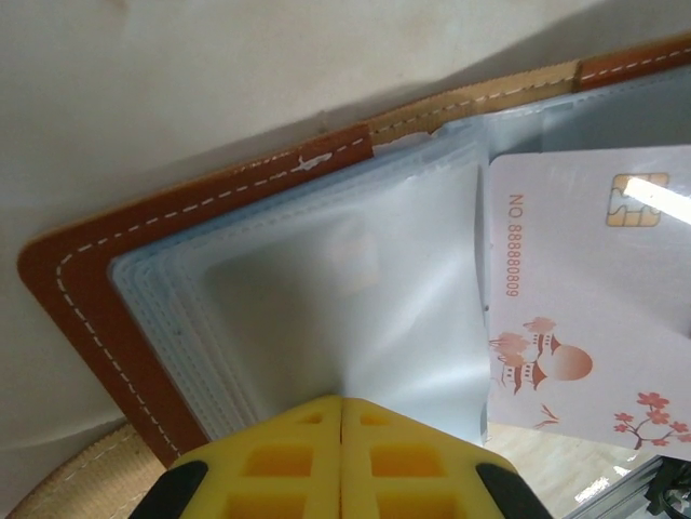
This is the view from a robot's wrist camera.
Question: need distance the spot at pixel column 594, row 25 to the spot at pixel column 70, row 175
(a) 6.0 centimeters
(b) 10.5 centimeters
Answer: (b)

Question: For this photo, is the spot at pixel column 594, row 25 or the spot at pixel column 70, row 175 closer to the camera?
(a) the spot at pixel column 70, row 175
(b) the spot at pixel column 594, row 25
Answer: (a)

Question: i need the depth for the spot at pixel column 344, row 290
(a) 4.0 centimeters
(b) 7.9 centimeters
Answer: (b)

